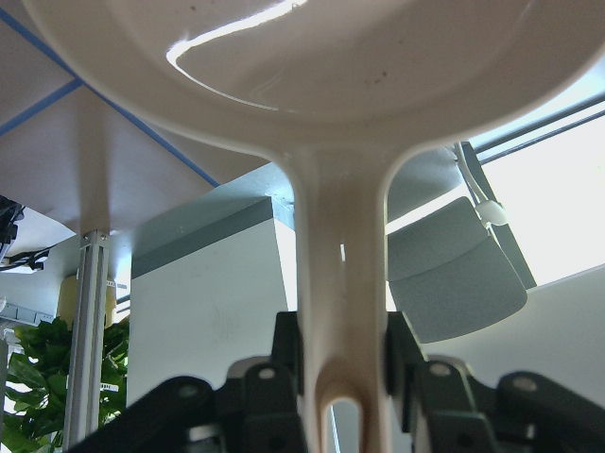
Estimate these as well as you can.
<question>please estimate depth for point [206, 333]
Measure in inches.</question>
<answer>73.3 in.</answer>
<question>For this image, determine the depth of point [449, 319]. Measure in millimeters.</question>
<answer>1532 mm.</answer>
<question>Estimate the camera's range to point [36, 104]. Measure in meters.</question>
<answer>It's about 0.480 m away.</answer>
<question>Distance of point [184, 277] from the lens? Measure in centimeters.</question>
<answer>202.2 cm, roughly.</answer>
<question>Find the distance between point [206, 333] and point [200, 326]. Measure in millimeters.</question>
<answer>Around 48 mm.</answer>
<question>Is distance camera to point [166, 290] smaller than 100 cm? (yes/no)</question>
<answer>No.</answer>
